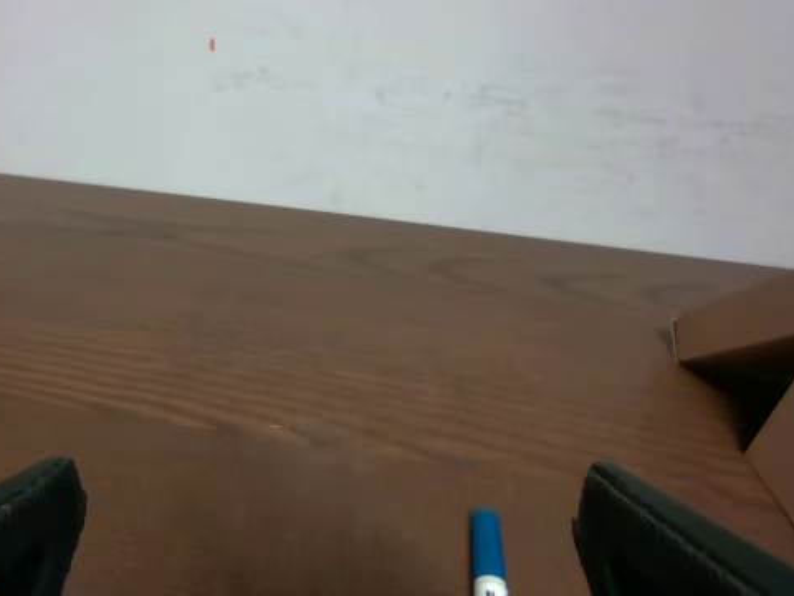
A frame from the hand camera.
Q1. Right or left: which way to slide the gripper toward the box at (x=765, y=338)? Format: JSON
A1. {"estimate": "right"}

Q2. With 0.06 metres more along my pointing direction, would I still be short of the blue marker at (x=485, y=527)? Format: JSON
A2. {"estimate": true}

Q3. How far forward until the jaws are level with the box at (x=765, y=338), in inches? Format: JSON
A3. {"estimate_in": 8.7}

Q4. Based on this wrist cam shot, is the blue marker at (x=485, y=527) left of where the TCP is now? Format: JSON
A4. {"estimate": false}

